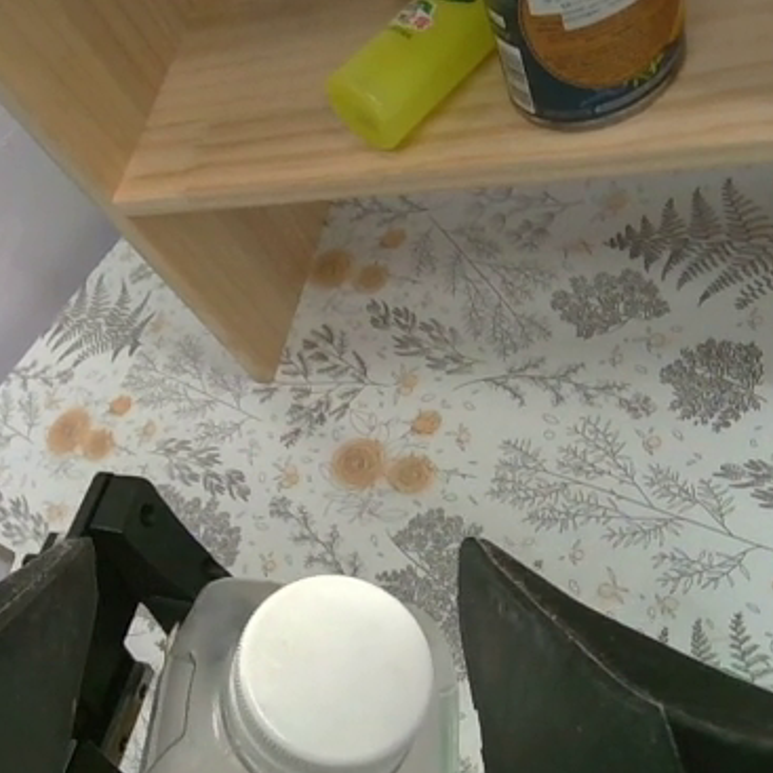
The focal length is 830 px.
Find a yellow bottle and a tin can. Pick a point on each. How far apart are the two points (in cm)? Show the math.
Yellow bottle: at (388, 89), depth ≈ 36.9 cm
Tin can: at (584, 9), depth ≈ 29.9 cm
Gap in the image plane ≈ 6.3 cm
Depth gap = 36.9 - 29.9 = 7.0 cm
Total distance = sqrt(gap in the image plane^2 + depth gap^2) = sqrt(6.3^2 + 7.0^2) = 9.4 cm
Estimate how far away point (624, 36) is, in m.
0.31
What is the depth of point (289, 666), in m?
0.16
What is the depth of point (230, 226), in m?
0.58
